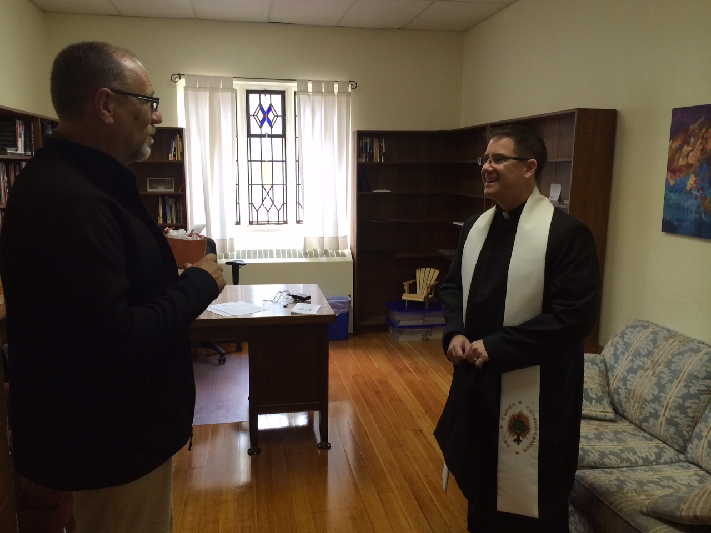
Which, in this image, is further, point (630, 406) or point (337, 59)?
point (337, 59)

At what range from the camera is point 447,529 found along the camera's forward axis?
2.29 m

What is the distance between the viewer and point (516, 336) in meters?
1.75

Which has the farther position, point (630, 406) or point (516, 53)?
point (516, 53)

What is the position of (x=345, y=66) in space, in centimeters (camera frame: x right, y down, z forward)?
(-9, -191, 512)

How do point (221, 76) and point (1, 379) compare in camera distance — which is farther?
point (221, 76)

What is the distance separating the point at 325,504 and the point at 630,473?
1311 mm

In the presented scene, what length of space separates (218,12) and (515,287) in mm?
3960

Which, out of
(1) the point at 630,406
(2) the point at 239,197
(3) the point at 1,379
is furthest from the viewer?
(2) the point at 239,197

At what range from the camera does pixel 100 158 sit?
3.76 ft

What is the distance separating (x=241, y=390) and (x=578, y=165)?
2.70 metres

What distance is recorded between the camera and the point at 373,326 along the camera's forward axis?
5.33 m

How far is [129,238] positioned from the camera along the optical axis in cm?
114

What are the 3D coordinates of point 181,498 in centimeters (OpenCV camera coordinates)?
(-81, 109, 251)

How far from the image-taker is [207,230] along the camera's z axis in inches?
198

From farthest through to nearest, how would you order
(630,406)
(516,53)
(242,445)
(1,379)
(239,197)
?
(239,197) > (516,53) > (242,445) > (630,406) > (1,379)

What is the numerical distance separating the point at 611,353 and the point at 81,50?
8.92ft

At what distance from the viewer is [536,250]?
1.79 m

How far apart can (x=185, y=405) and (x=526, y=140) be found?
1.37 metres

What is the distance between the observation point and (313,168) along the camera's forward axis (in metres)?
5.12

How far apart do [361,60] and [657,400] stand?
3.98m

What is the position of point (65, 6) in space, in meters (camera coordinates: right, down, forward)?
(-2.39, -2.15, 4.42)

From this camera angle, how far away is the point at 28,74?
4.25m
